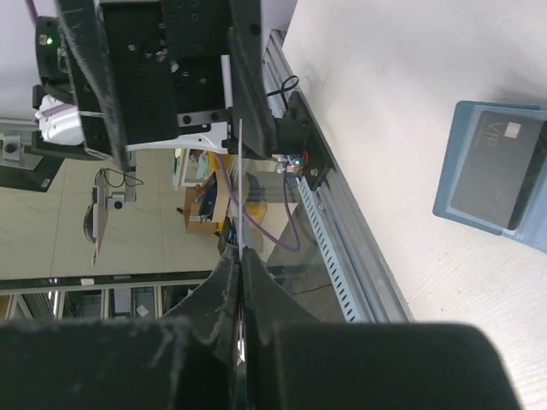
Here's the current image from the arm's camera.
nearer of point [479, 26] and point [405, 208]	point [479, 26]
depth offset point [232, 198] relative to point [480, 228]	76.6 cm
point [381, 259]/point [172, 373] farther from lens	point [381, 259]
point [459, 241] camera distance	36.1 cm
